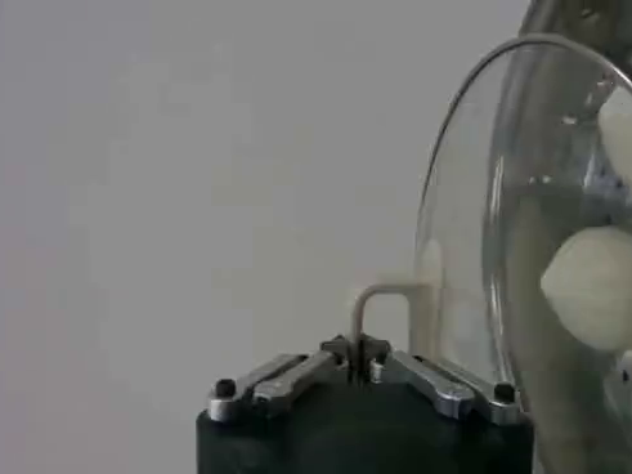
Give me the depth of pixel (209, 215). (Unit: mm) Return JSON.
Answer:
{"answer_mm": 510}
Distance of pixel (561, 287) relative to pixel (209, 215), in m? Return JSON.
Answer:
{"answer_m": 0.383}
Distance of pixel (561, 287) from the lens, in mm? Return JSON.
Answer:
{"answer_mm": 252}
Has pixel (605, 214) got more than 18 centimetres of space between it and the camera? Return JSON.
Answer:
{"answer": true}
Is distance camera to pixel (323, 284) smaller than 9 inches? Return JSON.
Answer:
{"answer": false}
